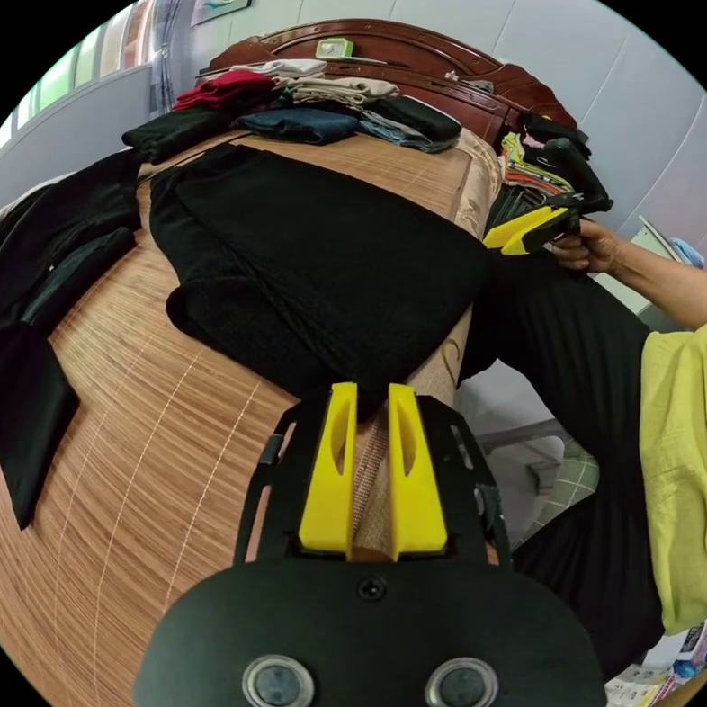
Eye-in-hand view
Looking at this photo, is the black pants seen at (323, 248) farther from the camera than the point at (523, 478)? No.
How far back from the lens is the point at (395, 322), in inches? I'd estimate 11.0 in.
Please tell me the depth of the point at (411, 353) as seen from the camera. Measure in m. Roughly 0.268 m.
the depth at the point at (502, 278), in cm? 49.0 cm, roughly.
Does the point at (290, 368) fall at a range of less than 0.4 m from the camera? Yes.
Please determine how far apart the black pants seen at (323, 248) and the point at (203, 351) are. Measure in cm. Close to 20.0 cm.
